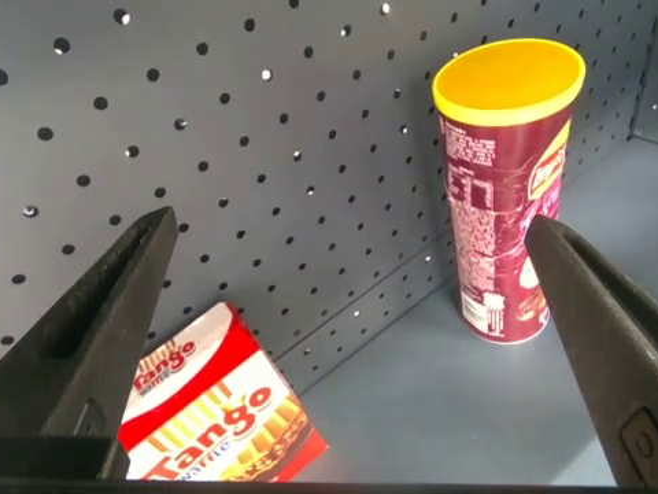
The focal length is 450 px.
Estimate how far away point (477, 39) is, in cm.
30.1
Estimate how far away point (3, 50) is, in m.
0.17
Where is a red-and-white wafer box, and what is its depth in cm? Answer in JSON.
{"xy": [215, 426], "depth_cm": 26.9}
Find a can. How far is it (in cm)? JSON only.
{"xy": [514, 129], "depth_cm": 25.3}
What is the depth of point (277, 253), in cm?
29.7
